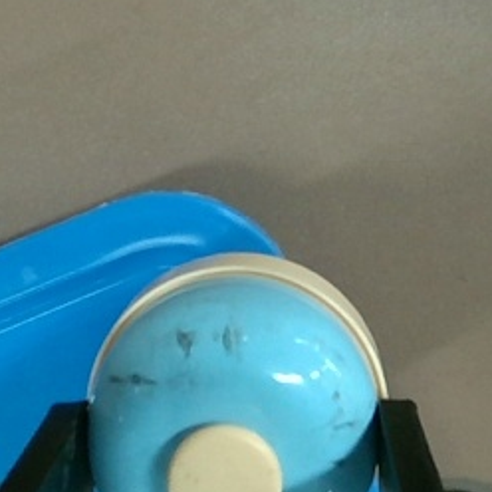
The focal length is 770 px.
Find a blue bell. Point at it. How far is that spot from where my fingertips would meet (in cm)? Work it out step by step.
Where the fingertips would meet: pixel (232, 435), depth ≈ 16.4 cm
Blue bell: pixel (231, 443), depth ≈ 12.9 cm
Forward = object depth - fingertip depth = 12.9 - 16.4 = -3.5 cm
Right of the fingertips ≈ 0.2 cm
Down from the fingertips ≈ -1.1 cm
Distance = √(forward² + right² + down²) = √((-3.5)² + 0.2² + (-1.1)²) = 3.7 cm
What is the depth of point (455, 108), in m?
0.24
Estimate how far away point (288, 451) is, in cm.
13.3
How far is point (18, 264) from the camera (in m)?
0.19
